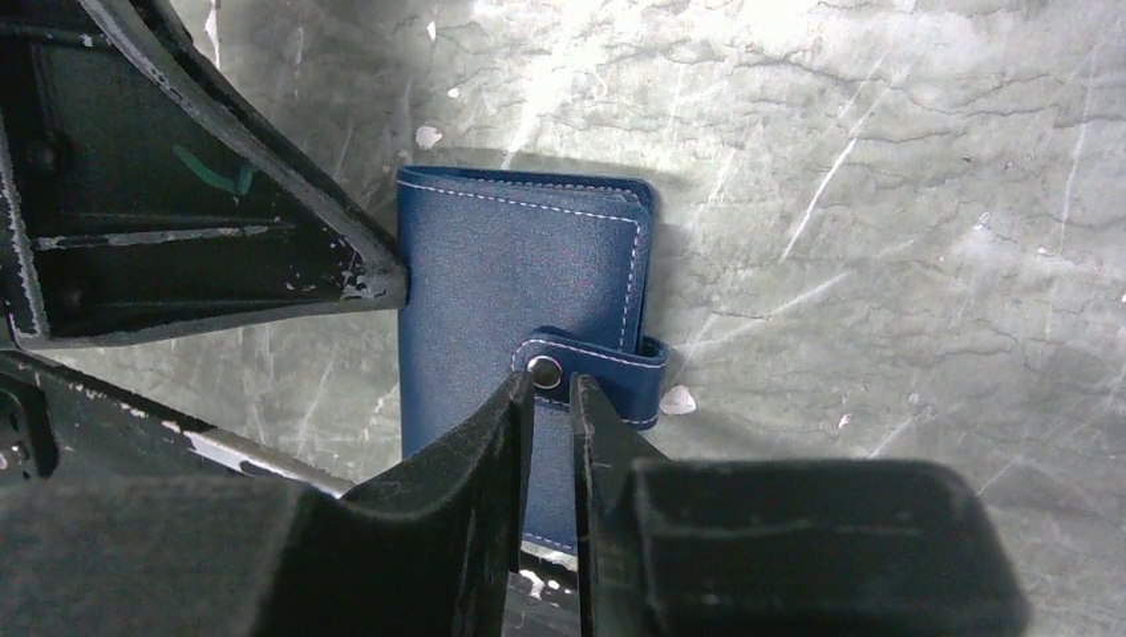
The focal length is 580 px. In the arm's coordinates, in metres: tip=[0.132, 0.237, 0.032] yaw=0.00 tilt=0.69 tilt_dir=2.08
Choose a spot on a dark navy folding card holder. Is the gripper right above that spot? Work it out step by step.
Dark navy folding card holder: pixel (522, 242)
Where the gripper would land: (559, 380)
Gap right in the image ≈ -0.012 m
Gap up in the image ≈ 0.036 m
Image right, in the arm's axes = (cos(yaw), sin(yaw)) = (cos(0.00), sin(0.00)) = (1.000, 0.000)
Image up, in the arm's axes = (-sin(yaw), cos(yaw)) = (0.000, 1.000)
Move = gap right × image right + gap up × image up = -0.012 × (1.000, 0.000) + 0.036 × (0.000, 1.000) = (-0.012, 0.036) m
Goal = tip + move = (0.132, 0.237) + (-0.012, 0.036) = (0.120, 0.273) m
Length of the move = √((-0.012)² + 0.036²) = 0.038 m
Lined up (within 0.02 m)? 0.038 ≥ 0.02, so no
